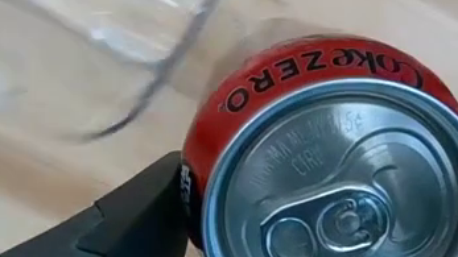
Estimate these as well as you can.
[request] i need the depth for the red can at 346,194
[inches] No need to be exact. Answer in JSON.
[reply] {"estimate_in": 3}
